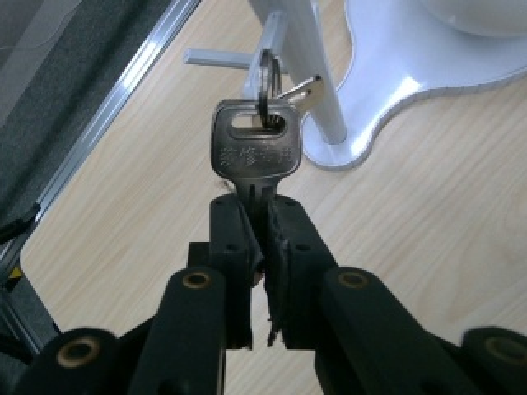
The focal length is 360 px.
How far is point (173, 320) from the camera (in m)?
0.061
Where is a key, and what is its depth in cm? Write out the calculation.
Location: (256, 152)
Endpoints: (254, 101), (259, 220)
Size in pixels = √((259 − 254)² + (220 − 101)²) = 119 px
Actual size ≈ 3.9 cm
Depth = focal length × actual size / size in pixels = 360 × 3.9 / 119 = 11.8 cm
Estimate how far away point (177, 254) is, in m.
0.354
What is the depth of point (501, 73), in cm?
25.5
